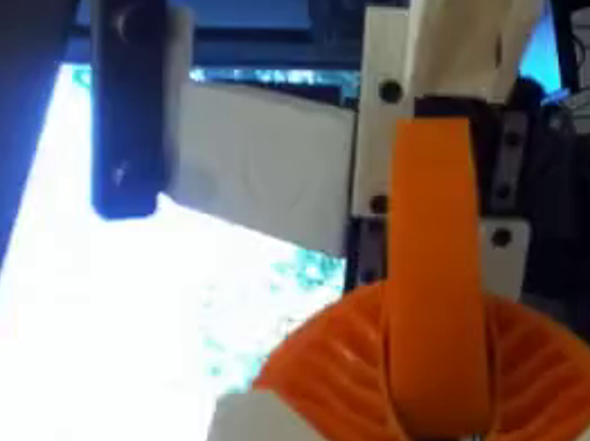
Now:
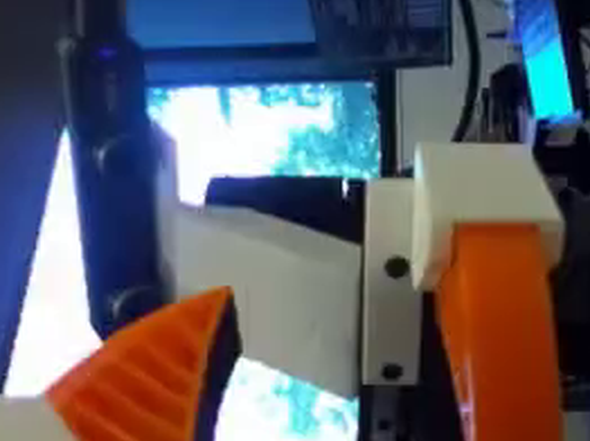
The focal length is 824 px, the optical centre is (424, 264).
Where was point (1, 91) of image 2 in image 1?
out of view
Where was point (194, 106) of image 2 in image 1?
hidden
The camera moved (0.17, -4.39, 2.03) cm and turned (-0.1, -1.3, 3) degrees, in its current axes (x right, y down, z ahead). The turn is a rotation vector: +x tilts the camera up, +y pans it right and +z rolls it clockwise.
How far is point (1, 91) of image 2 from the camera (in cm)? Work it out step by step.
In image 1: out of view, so can't triangulate
Depth by eye ≈ 332.5 cm
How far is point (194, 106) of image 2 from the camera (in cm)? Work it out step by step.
In image 1: hidden, so can't triangulate
Depth by eye ≈ 364.0 cm
